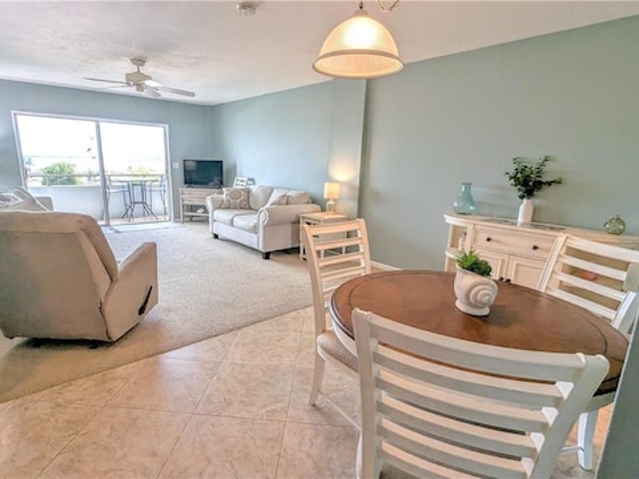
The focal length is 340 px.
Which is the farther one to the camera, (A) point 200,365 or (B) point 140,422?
(A) point 200,365

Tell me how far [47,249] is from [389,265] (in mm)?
3458

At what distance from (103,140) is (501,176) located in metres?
6.61

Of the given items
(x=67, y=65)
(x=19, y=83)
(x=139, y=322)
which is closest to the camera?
(x=139, y=322)

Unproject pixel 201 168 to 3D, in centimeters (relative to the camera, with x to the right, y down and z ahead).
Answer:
(-247, -148, 702)

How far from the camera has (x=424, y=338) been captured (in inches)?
27.2

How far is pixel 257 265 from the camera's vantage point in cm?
435

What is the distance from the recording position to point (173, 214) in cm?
720

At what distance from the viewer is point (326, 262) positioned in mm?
1884

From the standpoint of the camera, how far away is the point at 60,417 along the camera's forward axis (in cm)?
166

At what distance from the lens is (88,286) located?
2026 mm

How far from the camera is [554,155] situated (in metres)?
3.01

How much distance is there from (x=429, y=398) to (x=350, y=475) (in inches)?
37.9

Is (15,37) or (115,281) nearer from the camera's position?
(115,281)

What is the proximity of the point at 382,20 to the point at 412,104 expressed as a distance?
1327 millimetres

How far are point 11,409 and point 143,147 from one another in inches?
242

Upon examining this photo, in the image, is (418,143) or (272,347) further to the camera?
(418,143)

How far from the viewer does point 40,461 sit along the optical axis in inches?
55.6

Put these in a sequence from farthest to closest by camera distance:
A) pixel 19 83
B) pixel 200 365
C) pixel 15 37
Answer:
pixel 19 83, pixel 15 37, pixel 200 365

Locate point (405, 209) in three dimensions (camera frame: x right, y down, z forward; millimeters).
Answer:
(986, -348, 4080)

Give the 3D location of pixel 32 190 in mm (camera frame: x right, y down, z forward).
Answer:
(-5021, -846, 5711)

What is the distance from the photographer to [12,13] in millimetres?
2624

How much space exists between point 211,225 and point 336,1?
13.5 ft
